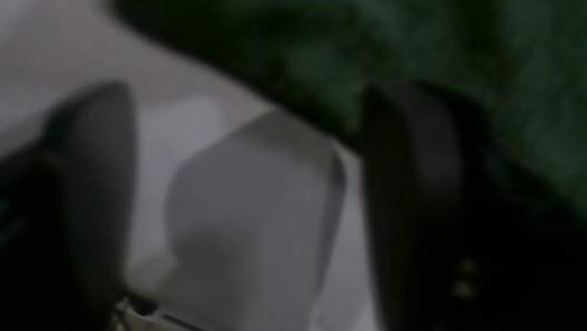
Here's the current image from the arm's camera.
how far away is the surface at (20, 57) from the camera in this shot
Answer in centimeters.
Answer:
11
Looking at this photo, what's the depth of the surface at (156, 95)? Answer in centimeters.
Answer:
12
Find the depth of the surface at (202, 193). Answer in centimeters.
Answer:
12
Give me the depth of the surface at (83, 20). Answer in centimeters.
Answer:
12
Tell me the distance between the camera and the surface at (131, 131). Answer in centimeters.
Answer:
11
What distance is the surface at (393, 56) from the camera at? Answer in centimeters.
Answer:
13
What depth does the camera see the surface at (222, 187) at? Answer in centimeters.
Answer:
12
